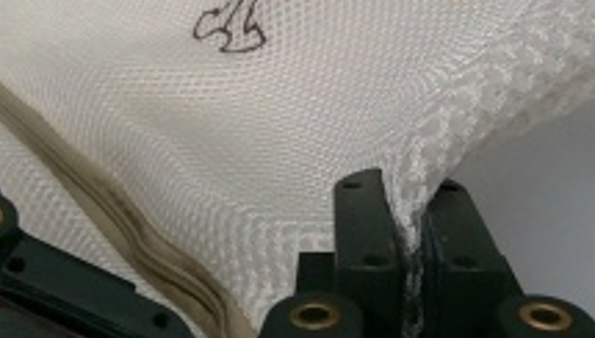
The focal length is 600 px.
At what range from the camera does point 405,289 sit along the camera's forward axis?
8.6 cm

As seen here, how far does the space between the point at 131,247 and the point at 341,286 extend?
0.122 m

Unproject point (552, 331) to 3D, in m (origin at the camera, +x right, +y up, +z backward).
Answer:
(0.029, -0.018, -0.065)

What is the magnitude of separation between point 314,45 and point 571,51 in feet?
0.444

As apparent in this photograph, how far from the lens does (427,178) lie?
3.83 inches

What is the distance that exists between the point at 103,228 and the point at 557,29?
0.148 meters

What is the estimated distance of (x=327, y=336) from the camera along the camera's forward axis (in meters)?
0.067

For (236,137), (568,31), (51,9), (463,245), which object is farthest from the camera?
(51,9)

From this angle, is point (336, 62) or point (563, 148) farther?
point (336, 62)

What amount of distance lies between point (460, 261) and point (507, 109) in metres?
0.037

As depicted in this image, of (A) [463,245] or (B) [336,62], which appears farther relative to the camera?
(B) [336,62]

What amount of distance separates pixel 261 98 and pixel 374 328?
0.498 feet

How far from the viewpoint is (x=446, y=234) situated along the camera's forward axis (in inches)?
3.31

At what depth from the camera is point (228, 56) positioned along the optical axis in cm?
23.9

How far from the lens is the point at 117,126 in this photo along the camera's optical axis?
22.6 cm

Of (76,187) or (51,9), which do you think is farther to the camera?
(51,9)

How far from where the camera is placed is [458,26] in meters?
0.202

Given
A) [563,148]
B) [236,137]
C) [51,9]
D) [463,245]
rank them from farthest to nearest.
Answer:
[51,9] > [236,137] > [563,148] > [463,245]

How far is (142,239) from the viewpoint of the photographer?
0.609 feet

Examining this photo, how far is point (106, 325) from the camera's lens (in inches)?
4.56

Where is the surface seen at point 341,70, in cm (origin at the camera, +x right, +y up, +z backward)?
(1.6, 3.5, -21.7)

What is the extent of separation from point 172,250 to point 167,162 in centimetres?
4.0

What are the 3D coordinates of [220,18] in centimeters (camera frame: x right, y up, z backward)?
(-3.1, 6.2, -25.4)
